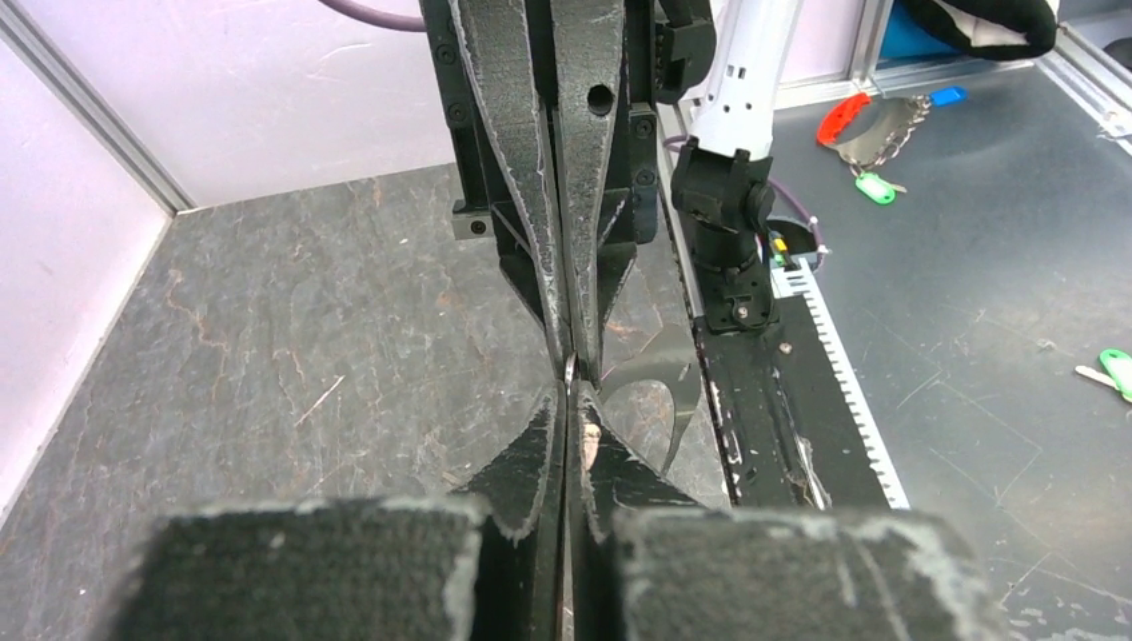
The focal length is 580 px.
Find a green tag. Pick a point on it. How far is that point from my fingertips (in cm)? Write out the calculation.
Where the fingertips would meet: at (567, 394), depth ≈ 14.9 cm
Green tag: at (875, 186), depth ≈ 65.2 cm
Ahead = object depth - fingertip depth = 65.2 - 14.9 = 50.3 cm
Right of the fingertips ≈ 34.3 cm
Down from the fingertips ≈ -17.3 cm
Distance = √(ahead² + right² + down²) = √(50.3² + 34.3² + (-17.3)²) = 63.3 cm
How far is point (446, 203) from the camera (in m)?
0.765
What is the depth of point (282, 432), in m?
0.581
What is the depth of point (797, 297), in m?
0.581
